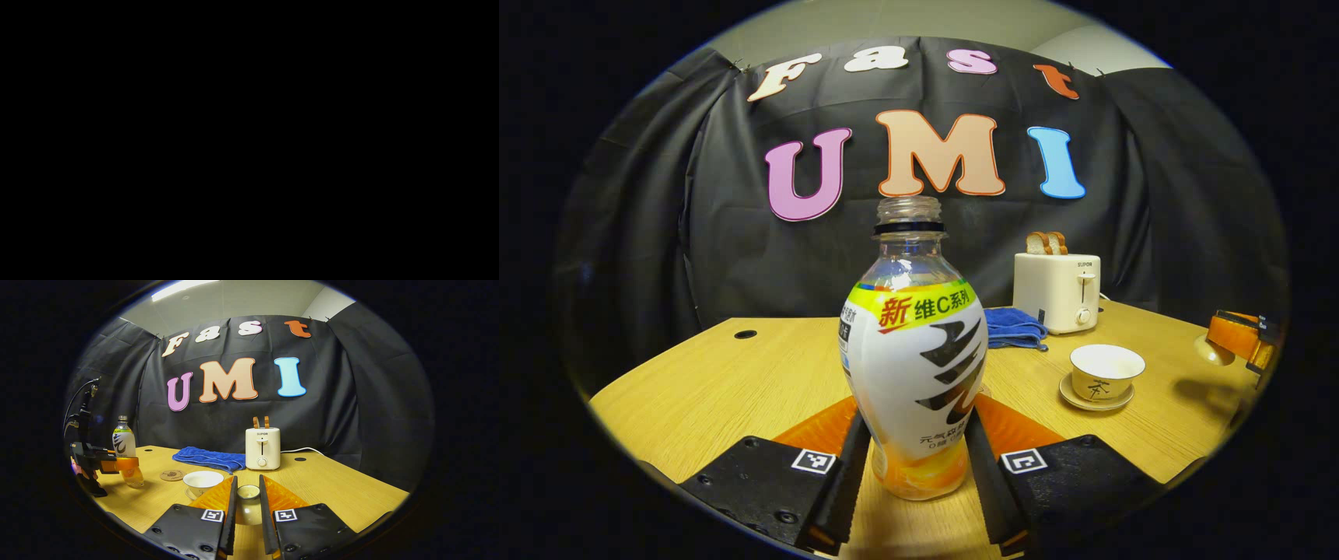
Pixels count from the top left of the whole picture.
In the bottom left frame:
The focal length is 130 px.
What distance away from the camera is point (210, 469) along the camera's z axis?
45.0 centimetres

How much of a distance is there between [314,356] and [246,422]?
717mm

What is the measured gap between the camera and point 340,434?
24.51 inches

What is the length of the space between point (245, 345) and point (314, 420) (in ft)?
2.519

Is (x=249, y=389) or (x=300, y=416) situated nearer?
(x=300, y=416)

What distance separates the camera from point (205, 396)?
791mm

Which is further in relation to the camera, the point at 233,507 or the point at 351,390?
the point at 351,390

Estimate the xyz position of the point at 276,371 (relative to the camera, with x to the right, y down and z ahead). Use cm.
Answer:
(17.3, -38.3, 74.2)

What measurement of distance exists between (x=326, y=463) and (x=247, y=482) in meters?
0.349

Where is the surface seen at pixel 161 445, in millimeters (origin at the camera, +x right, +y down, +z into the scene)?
(-753, 222, 865)

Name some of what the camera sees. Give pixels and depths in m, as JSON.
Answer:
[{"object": "teacup lid", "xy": [248, 492], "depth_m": 0.116}]

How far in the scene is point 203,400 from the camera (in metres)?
0.796

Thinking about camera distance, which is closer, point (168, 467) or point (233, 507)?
point (233, 507)

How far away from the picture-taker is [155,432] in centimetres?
85.8

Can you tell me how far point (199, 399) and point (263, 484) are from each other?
0.834 meters

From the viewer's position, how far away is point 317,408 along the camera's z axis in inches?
25.74

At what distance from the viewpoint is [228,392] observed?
2.555 ft

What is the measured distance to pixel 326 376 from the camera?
63.2 cm
